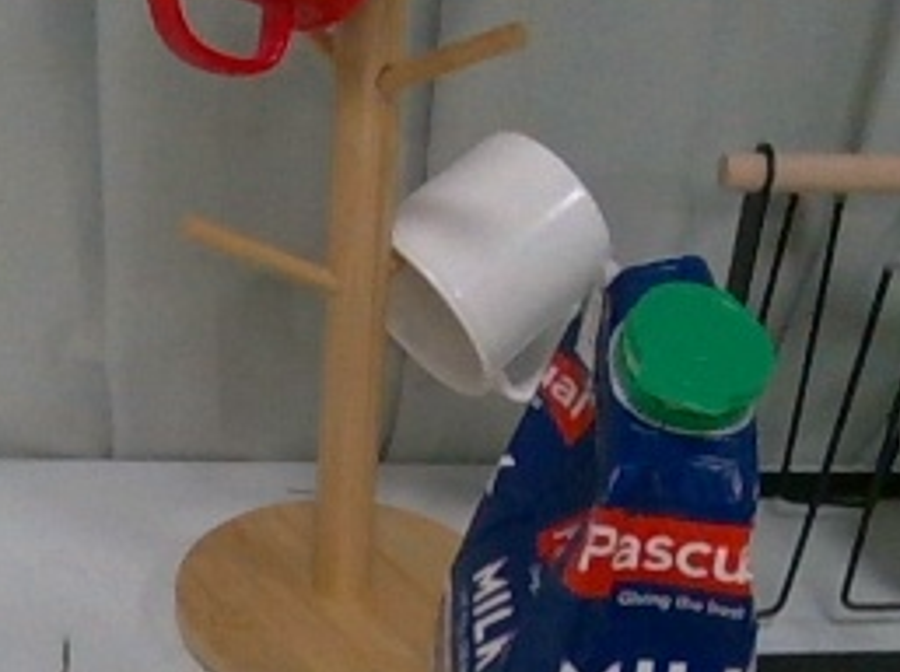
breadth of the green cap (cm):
3.0
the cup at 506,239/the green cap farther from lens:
cup
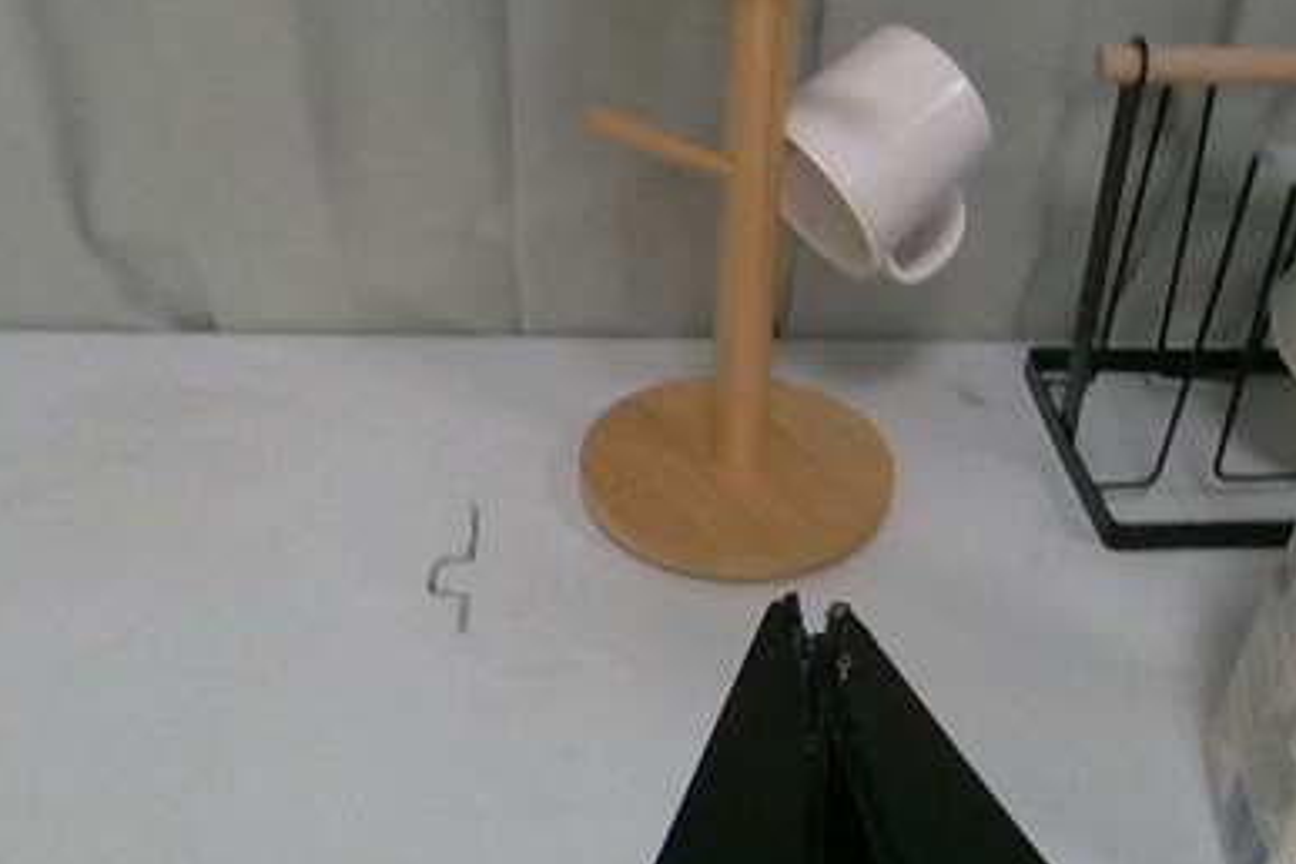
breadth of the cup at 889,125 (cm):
8.5
